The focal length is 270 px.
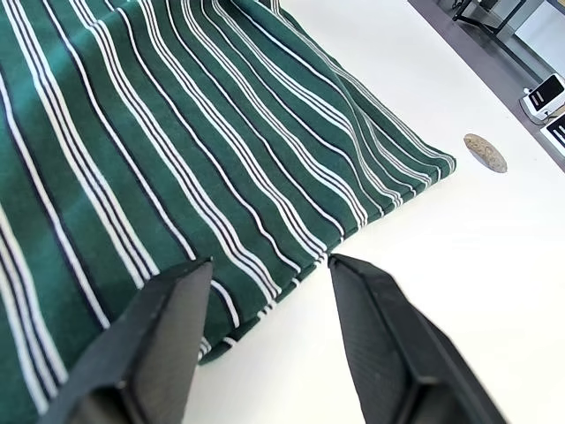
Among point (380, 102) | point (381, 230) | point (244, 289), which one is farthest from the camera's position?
point (380, 102)

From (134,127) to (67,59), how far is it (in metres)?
0.050

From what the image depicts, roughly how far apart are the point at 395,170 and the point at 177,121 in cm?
16.3

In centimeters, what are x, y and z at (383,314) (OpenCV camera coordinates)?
(2.4, 2.0, 6.3)

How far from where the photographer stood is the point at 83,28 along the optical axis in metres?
0.159

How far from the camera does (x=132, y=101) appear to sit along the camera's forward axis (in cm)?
15.6

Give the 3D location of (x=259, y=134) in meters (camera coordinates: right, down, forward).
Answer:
(-0.014, -0.062, 0.177)

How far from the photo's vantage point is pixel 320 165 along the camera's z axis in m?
0.179

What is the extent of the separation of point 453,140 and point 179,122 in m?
0.270

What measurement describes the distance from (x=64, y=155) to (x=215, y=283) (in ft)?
0.305

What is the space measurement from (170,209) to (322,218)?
0.280ft

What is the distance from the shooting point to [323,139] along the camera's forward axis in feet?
0.619

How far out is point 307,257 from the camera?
0.485ft

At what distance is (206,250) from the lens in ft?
0.430

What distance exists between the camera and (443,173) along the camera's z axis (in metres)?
0.232

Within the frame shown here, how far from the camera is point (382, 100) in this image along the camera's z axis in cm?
27.3

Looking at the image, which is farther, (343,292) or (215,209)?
(215,209)

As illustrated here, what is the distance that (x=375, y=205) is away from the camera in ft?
0.612

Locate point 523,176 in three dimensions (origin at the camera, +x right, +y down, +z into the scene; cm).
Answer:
(26.2, -5.7, 28.8)

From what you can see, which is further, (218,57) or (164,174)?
(218,57)

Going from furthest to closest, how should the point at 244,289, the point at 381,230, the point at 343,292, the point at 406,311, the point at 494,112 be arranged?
1. the point at 494,112
2. the point at 381,230
3. the point at 244,289
4. the point at 343,292
5. the point at 406,311

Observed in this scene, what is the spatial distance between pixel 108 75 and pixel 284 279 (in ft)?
0.502

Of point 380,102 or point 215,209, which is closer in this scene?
point 215,209
